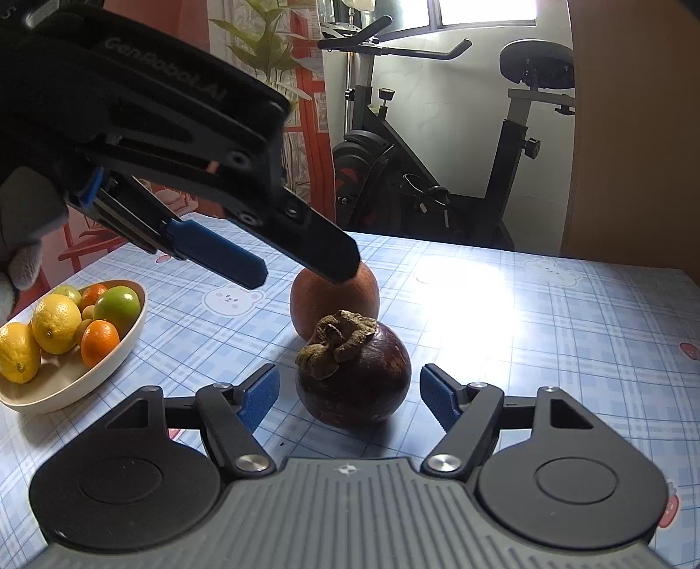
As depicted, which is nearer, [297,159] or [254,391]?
[254,391]

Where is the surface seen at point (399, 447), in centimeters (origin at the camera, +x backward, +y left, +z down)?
(-14.7, -2.9, 7.9)

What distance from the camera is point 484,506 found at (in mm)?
43

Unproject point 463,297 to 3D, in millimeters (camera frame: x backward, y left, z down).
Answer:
(-260, -100, 9)

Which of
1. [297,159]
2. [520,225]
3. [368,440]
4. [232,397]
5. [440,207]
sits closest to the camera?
[232,397]

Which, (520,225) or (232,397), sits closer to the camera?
(232,397)

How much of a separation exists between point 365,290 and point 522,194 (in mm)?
852

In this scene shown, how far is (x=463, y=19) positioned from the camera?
0.925 meters

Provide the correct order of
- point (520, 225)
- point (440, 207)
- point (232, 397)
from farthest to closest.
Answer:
point (520, 225), point (440, 207), point (232, 397)

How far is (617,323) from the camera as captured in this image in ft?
0.653

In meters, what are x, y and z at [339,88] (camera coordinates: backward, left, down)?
(-1.256, 0.008, -0.860)

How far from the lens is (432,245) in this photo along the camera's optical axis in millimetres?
361

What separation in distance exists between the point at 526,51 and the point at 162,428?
0.735 meters

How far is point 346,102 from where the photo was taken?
1105mm

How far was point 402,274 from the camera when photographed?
0.997 feet

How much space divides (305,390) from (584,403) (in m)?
0.160

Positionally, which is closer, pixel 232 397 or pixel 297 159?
pixel 232 397

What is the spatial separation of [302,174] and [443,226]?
0.495m

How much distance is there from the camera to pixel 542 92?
53.5 centimetres

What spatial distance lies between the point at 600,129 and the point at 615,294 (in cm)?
20.4

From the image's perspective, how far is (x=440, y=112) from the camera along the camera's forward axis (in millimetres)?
1071

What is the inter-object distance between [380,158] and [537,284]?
841 millimetres

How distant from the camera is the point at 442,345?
0.211 metres
